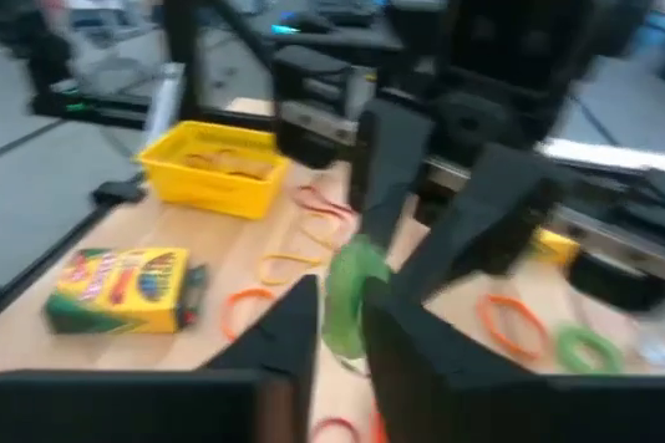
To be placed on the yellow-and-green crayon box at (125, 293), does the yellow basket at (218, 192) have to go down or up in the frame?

down

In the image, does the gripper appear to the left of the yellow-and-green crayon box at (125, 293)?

nope

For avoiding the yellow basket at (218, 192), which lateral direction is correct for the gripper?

right

